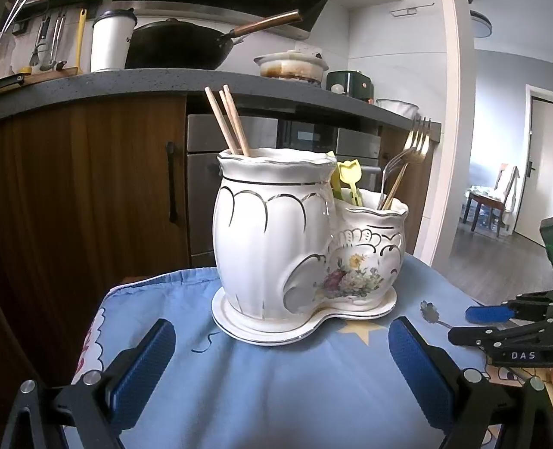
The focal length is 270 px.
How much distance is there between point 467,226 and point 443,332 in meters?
3.221

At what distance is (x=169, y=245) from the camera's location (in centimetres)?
50.2

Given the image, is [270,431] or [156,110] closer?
[270,431]

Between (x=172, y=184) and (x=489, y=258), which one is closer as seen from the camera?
(x=172, y=184)

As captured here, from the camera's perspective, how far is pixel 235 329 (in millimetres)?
198

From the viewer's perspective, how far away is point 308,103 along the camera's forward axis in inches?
22.00

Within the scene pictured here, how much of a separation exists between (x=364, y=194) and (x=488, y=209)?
131.12 inches

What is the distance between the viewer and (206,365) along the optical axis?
17.5 cm

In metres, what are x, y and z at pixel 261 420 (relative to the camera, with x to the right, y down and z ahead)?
(-0.010, 0.125, 0.136)

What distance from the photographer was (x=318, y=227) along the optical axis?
17.1 cm

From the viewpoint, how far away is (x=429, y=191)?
3.463ft

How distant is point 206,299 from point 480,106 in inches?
151.32

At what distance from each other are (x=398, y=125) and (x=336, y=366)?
81.4 centimetres

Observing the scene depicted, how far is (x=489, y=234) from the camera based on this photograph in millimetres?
2403

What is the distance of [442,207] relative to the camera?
1.013 metres

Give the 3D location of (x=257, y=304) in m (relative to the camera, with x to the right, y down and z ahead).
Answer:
(-0.014, 0.058, 0.186)

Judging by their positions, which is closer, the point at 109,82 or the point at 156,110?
the point at 109,82

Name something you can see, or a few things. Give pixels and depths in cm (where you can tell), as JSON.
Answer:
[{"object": "white cup", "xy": [110, 40]}, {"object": "white ceramic double-pot utensil holder", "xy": [304, 242], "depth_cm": 16.8}, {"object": "kitchen counter", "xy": [153, 87], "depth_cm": 37.4}, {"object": "blue cloth", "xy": [261, 419], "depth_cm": 13.7}, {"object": "wok", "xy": [179, 44], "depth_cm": 52.0}]
